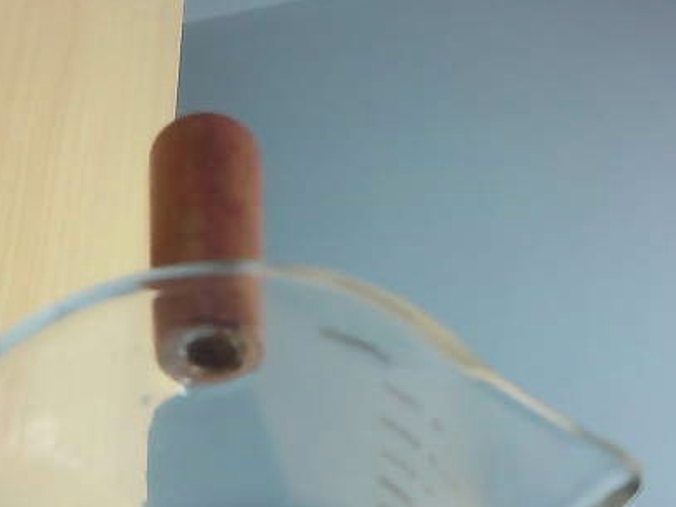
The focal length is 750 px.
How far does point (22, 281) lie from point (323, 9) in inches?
86.28

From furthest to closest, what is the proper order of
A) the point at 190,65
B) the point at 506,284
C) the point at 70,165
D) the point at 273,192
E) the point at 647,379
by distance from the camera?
1. the point at 190,65
2. the point at 273,192
3. the point at 506,284
4. the point at 647,379
5. the point at 70,165

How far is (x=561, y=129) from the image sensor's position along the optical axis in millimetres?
1979

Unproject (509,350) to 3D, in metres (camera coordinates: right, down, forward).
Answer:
(0.392, 0.223, 1.711)

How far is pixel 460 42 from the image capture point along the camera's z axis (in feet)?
7.366

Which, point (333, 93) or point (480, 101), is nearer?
point (480, 101)

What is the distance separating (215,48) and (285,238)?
0.867m

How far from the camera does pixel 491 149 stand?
2.011 meters

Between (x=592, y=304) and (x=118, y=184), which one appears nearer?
(x=118, y=184)

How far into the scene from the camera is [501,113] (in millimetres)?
2065

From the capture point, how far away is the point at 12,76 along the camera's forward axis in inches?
19.72

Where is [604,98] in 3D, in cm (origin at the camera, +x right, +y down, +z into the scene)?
(69.1, -40.3, 198.8)

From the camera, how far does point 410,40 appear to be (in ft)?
7.585

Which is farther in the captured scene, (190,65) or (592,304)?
(190,65)

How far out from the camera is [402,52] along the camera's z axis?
229.7cm

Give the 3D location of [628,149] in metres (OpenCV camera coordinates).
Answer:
(0.718, -0.256, 1.884)

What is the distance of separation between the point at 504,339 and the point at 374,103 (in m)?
0.858

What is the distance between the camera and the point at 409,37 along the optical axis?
2320 mm

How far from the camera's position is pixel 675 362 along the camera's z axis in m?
1.586

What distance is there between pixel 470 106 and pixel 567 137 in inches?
11.57

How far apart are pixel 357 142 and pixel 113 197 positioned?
1593 mm

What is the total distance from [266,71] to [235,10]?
1.033 feet

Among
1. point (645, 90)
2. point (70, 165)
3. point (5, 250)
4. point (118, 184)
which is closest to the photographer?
point (5, 250)
